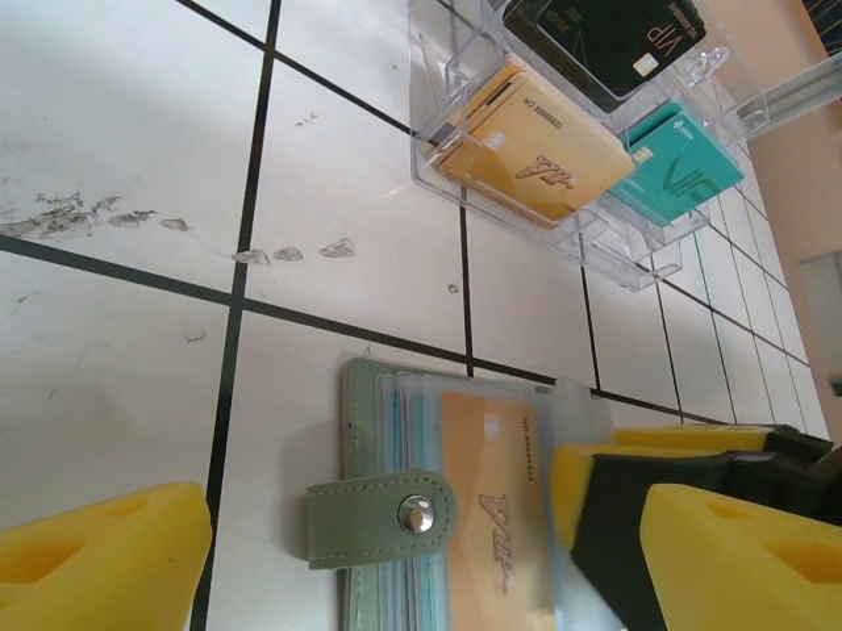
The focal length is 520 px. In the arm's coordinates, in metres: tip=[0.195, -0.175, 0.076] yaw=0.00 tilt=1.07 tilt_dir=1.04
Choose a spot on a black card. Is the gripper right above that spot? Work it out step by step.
Black card: pixel (626, 40)
Spot straight below the gripper: (252, 516)
Gap right in the image ≈ 0.111 m
Gap up in the image ≈ 0.199 m
Image right, in the arm's axes = (cos(yaw), sin(yaw)) = (cos(0.00), sin(0.00)) = (1.000, 0.000)
Image up, in the arm's axes = (-sin(yaw), cos(yaw)) = (0.000, 1.000)
Move = gap right · image right + gap up · image up = 0.111 · (1.000, 0.000) + 0.199 · (0.000, 1.000) = (0.111, 0.199) m
Target = tip + move = (0.195, -0.175) + (0.111, 0.199) = (0.306, 0.024) m
Length of the move = √(0.111² + 0.199²) = 0.228 m
Lined up (within 0.02 m)? 0.228 ≥ 0.02, so no
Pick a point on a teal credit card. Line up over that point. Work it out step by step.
Teal credit card: pixel (686, 167)
Spot straight below the gripper: (252, 516)
Gap right in the image ≈ 0.198 m
Gap up in the image ≈ 0.184 m
Image right, in the arm's axes = (cos(yaw), sin(yaw)) = (cos(0.00), sin(0.00)) = (1.000, 0.000)
Image up, in the arm's axes = (-sin(yaw), cos(yaw)) = (0.000, 1.000)
Move = gap right · image right + gap up · image up = 0.198 · (1.000, 0.000) + 0.184 · (0.000, 1.000) = (0.198, 0.184) m
Target = tip + move = (0.195, -0.175) + (0.198, 0.184) = (0.393, 0.009) m
Length of the move = √(0.198² + 0.184²) = 0.270 m
Already lined up (within 0.02 m)? 0.270 ≥ 0.02, so no
